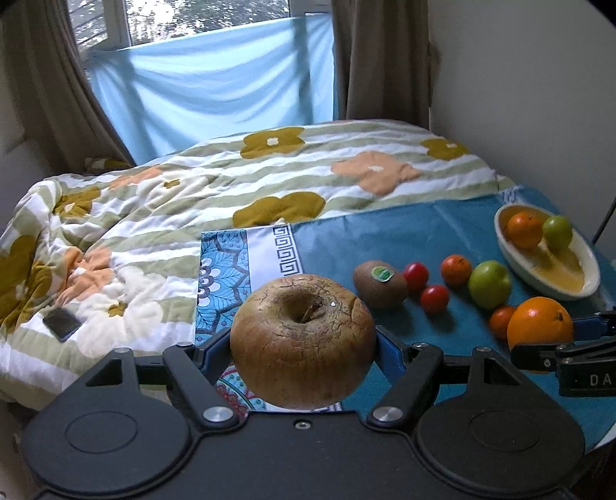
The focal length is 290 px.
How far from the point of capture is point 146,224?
80.2 centimetres

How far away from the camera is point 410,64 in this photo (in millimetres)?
1184

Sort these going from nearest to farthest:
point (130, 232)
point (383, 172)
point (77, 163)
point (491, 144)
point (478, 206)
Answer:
point (478, 206)
point (130, 232)
point (383, 172)
point (491, 144)
point (77, 163)

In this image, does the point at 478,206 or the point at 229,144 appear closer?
the point at 478,206

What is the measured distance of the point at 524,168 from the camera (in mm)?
853

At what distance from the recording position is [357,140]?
105.6cm

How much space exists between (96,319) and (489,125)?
5.126 ft

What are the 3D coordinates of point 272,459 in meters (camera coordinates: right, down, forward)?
(-0.006, 0.039, 0.048)

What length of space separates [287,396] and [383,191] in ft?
2.611

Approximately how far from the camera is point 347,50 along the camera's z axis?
114.4cm

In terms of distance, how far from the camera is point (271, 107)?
139.0 centimetres

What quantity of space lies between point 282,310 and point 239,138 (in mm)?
1208

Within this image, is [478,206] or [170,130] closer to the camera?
[478,206]

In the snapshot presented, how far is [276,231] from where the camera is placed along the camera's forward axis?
0.401 m

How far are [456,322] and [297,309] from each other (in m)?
0.223

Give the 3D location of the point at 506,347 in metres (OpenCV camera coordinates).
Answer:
(0.215, 0.086, 0.240)

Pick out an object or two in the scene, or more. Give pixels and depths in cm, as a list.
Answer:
- wrinkled brown apple [303, 340]: 11.2 cm
- dark phone [62, 324]: 52.1 cm
- flowered quilt [193, 200]: 85.5 cm

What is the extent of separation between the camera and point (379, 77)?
4.002ft
